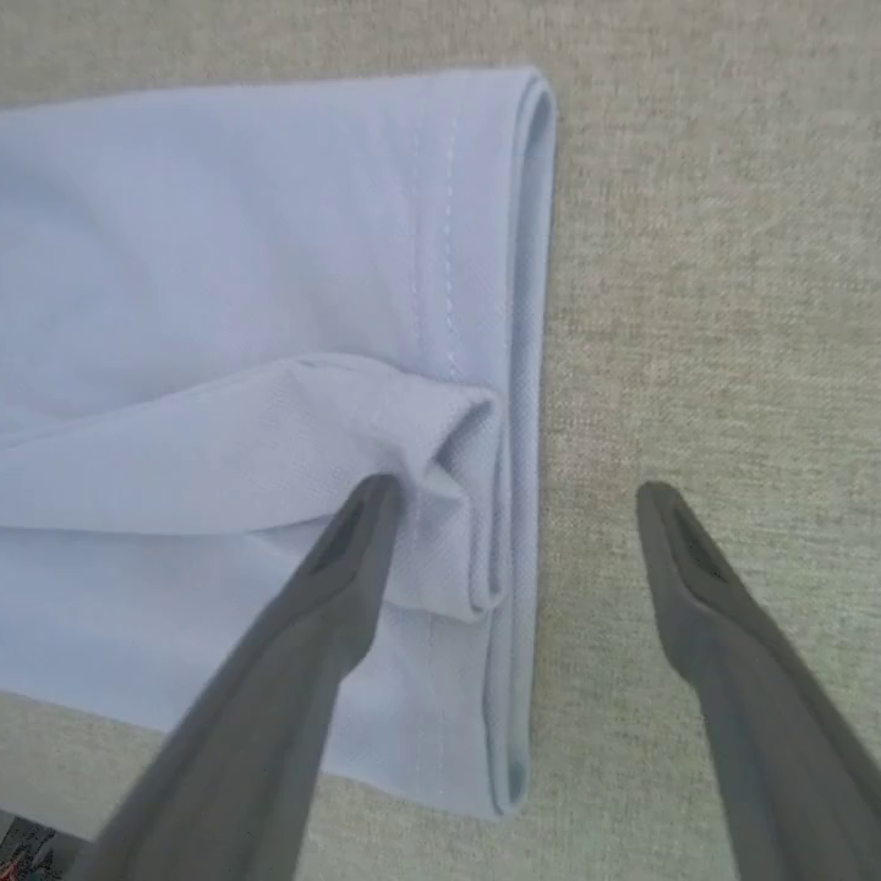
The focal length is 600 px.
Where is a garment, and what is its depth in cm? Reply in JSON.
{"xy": [110, 316], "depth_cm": 13.4}
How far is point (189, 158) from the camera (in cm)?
12.3
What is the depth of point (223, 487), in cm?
12.8
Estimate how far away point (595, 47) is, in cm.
10.8
